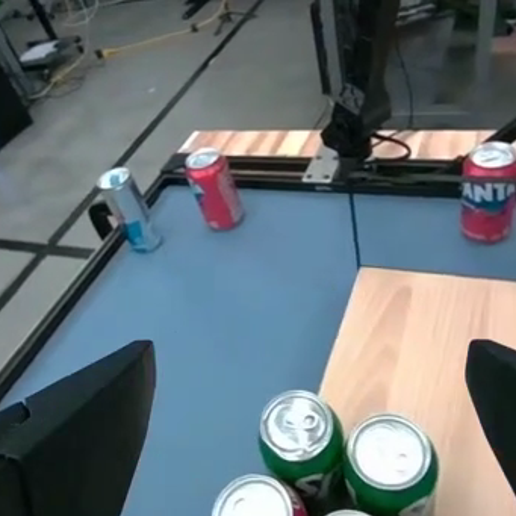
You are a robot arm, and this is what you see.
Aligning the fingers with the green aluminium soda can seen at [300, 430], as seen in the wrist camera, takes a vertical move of 6.4 inches down.
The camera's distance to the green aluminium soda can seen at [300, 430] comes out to 13.5 inches.
